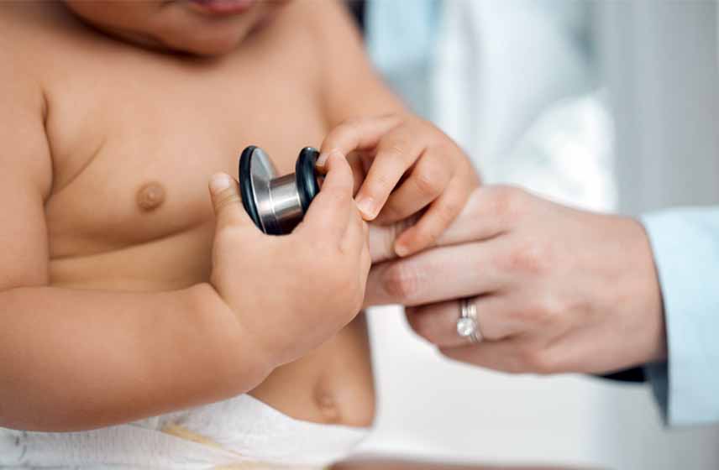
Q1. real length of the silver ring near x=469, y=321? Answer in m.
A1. 0.022m

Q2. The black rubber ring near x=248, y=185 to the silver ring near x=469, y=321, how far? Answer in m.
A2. 0.156m

